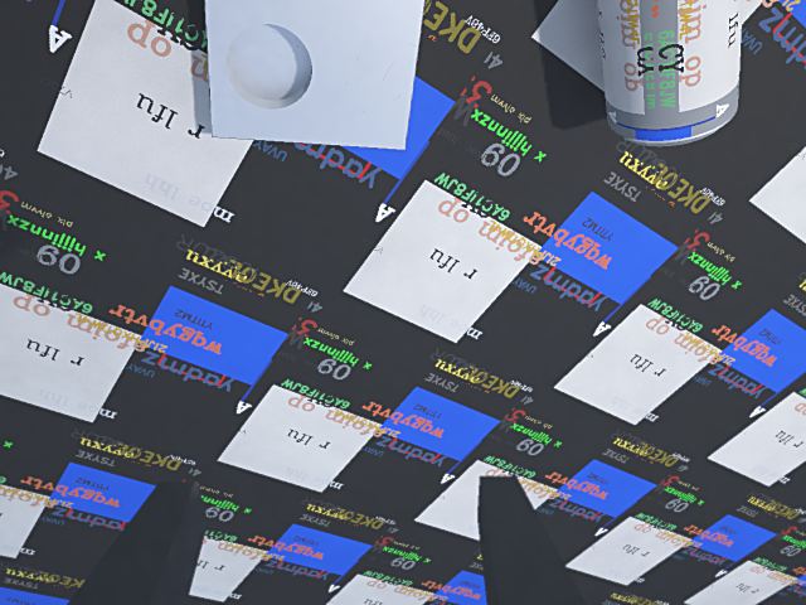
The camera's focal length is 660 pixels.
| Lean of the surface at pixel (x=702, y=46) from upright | 87° |
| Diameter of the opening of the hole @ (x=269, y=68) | 1.4 inches |
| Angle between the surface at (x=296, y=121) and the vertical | 90° |
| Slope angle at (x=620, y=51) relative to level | 66° |
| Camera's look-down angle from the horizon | 52° |
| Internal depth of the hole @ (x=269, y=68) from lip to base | 0.4 inches |
